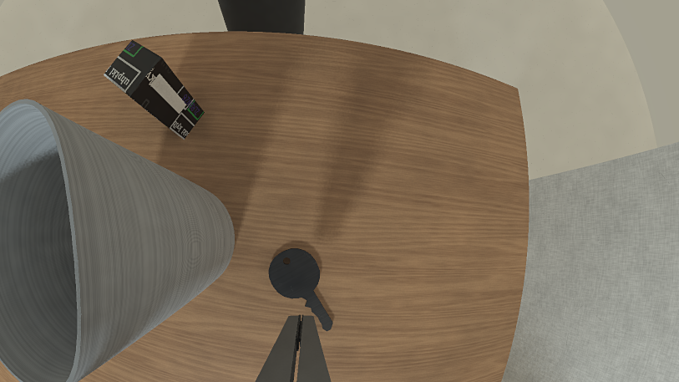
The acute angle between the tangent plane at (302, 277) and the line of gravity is 90 deg.
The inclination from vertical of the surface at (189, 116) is 0 deg.
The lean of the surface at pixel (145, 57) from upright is 90 deg.
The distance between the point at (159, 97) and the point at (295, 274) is 11.4 cm.
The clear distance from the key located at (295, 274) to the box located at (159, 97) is 8.9 cm.
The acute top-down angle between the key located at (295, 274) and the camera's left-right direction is 41 deg.
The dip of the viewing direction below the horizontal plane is 79 deg.
